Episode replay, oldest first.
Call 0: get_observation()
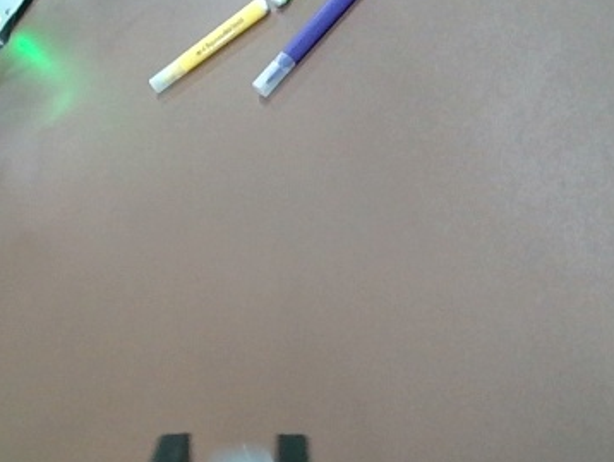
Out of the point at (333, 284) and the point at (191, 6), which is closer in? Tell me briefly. The point at (333, 284) sits closer.
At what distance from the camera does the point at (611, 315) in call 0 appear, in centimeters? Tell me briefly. Looks like 29.0 centimeters.
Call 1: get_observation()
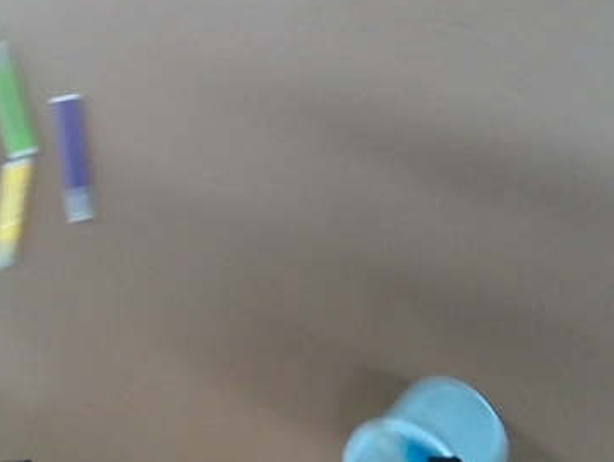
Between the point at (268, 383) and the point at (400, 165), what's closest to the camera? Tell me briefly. The closer one is the point at (400, 165).
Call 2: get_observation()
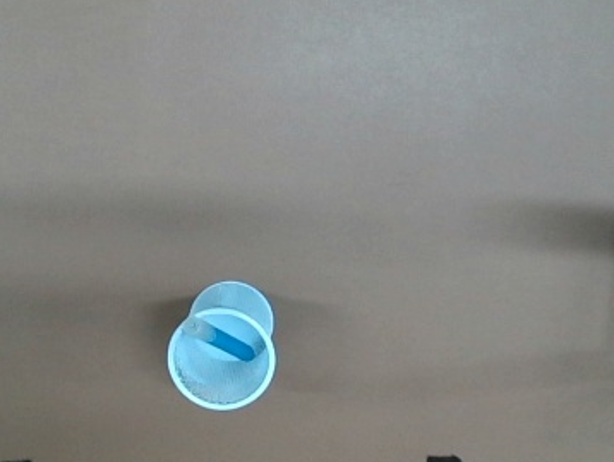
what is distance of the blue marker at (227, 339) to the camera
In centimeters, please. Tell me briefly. Approximately 61.4 centimeters.
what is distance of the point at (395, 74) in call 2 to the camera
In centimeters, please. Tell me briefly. Around 60.9 centimeters.
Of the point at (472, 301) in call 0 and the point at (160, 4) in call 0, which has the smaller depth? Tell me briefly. Looks like the point at (472, 301) in call 0.
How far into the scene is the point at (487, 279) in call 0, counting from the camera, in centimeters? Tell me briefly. 33.2 centimeters or so.
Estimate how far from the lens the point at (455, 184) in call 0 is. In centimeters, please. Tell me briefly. It's roughly 37.4 centimeters from the lens.
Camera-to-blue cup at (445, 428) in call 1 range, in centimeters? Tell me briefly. I'd say 46.2 centimeters.
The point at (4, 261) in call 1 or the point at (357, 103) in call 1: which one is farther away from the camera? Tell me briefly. Probably the point at (4, 261) in call 1.
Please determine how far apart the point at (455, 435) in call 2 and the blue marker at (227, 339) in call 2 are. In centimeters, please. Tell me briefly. The distance is about 25.3 centimeters.
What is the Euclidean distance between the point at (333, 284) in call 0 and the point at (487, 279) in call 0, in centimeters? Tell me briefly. They're about 9.0 centimeters apart.
